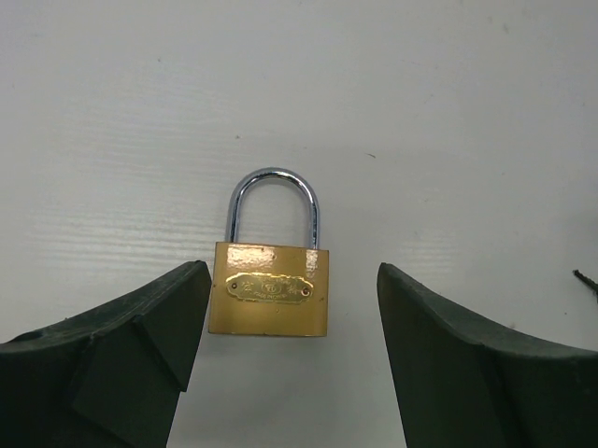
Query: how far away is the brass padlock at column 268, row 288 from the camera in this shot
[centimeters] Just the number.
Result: 20.5
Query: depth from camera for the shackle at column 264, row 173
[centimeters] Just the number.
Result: 23.1
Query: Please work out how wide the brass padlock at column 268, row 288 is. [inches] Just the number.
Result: 2.5
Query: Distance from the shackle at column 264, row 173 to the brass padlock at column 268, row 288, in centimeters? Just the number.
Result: 7.3
